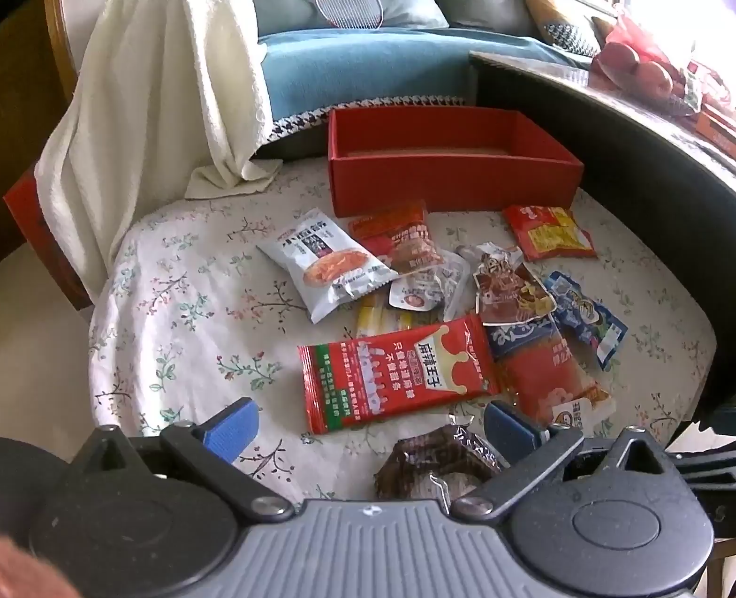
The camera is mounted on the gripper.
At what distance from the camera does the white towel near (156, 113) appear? Around 33.3 cm.
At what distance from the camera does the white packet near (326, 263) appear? Around 27.3 cm.
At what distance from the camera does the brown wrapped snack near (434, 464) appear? Around 19.1 cm.
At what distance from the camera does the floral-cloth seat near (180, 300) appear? Around 28.9 cm.
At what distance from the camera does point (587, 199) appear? Around 39.6 cm.
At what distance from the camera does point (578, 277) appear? Around 30.4 cm.
